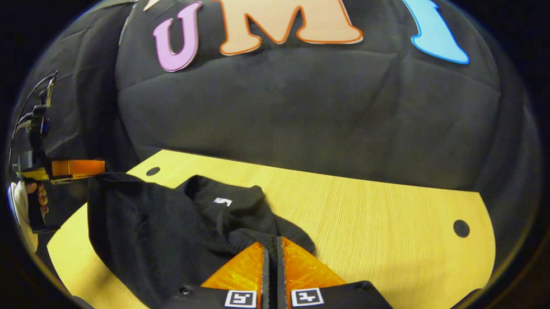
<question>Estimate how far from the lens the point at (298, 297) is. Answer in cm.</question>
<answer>5.3 cm</answer>
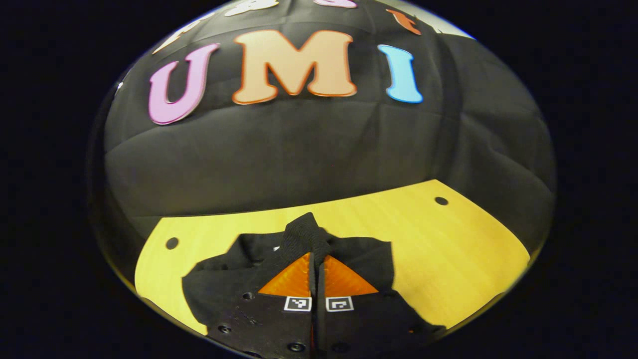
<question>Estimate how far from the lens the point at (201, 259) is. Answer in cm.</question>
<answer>24.5 cm</answer>
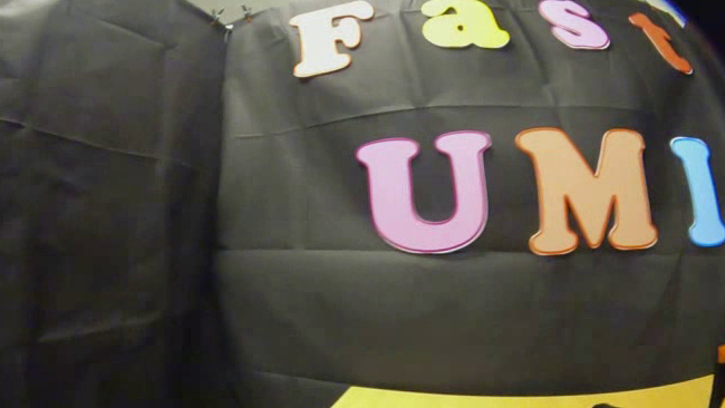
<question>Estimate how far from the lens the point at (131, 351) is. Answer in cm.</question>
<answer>54.6 cm</answer>
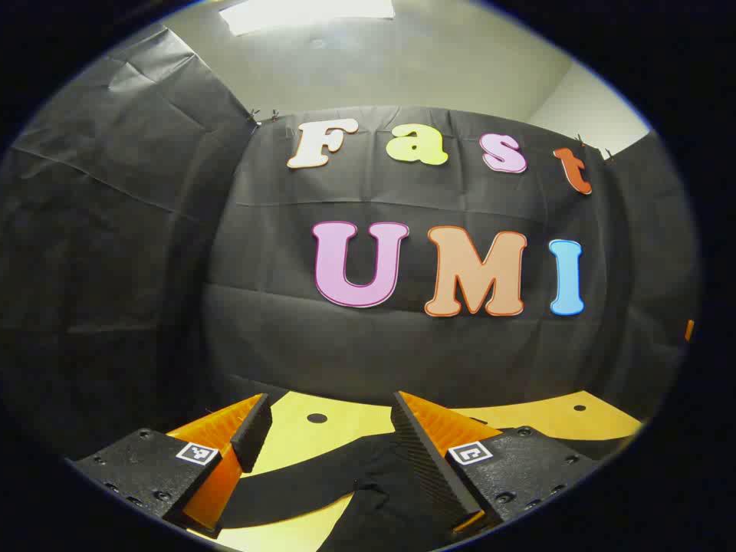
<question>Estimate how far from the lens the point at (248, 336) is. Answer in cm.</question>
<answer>77.8 cm</answer>
